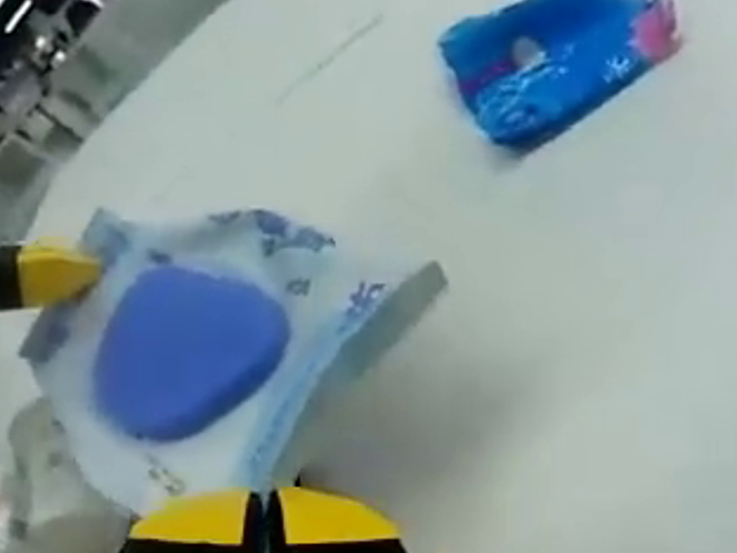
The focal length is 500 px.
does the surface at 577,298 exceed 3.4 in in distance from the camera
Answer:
yes
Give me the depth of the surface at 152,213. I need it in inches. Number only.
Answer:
17.9
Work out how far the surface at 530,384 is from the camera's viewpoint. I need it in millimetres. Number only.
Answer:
169
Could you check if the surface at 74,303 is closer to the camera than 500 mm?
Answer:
yes
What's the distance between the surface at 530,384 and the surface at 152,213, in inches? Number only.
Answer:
15.9
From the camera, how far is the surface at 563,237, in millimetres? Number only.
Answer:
192
